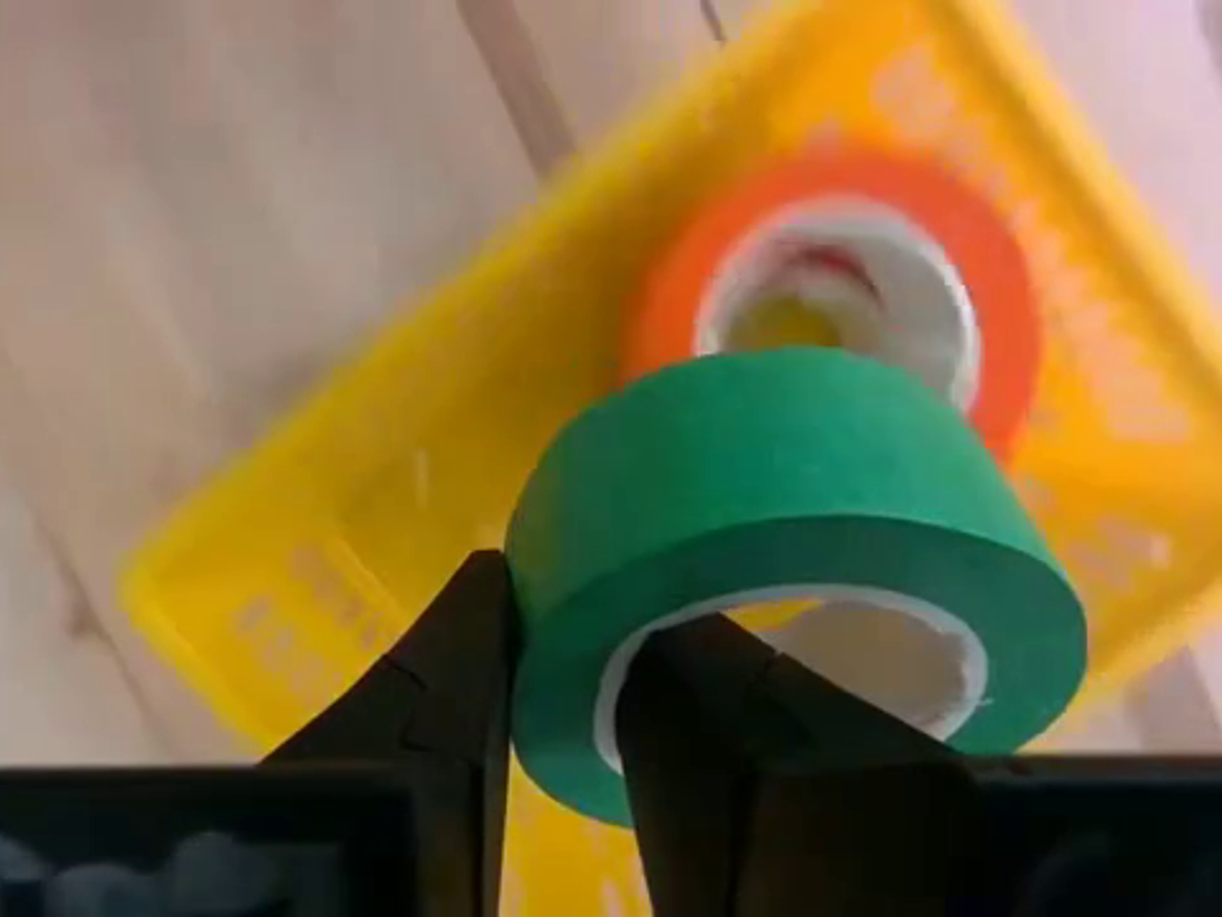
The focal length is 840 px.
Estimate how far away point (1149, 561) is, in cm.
17.7
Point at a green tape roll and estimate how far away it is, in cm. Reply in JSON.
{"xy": [777, 475], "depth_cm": 7.9}
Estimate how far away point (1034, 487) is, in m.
0.177
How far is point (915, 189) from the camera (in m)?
0.131
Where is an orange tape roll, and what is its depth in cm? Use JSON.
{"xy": [805, 230], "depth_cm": 13.4}
